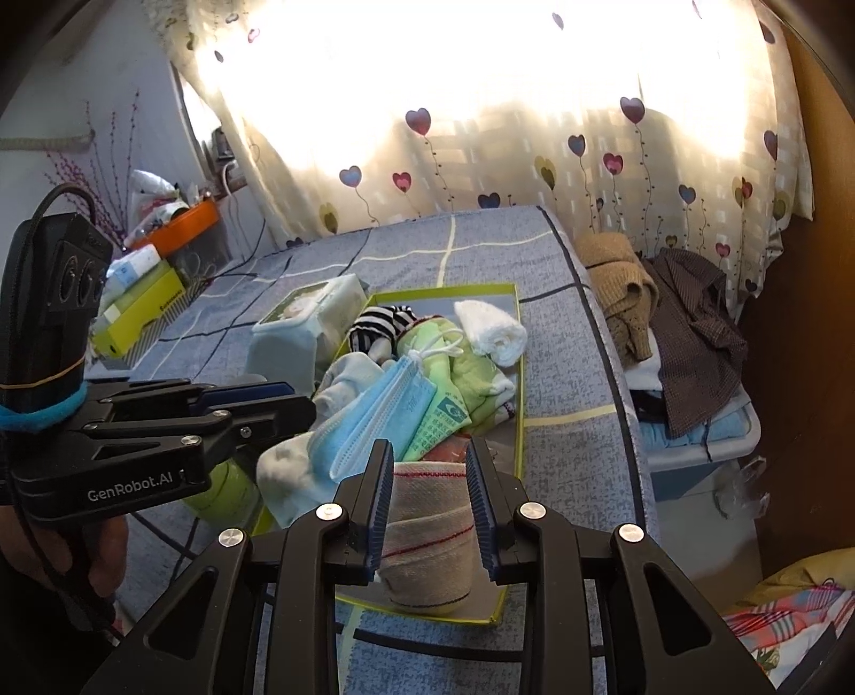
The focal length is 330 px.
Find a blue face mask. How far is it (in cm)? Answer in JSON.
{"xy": [390, 411], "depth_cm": 17.8}
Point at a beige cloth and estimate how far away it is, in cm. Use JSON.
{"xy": [628, 295], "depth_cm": 42.4}
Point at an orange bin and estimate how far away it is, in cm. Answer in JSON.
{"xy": [194, 221], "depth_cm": 65.9}
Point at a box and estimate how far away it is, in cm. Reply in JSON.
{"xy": [482, 609], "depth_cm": 12.7}
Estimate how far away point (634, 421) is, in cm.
19.9
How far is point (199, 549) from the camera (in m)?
0.192
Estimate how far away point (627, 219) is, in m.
0.601
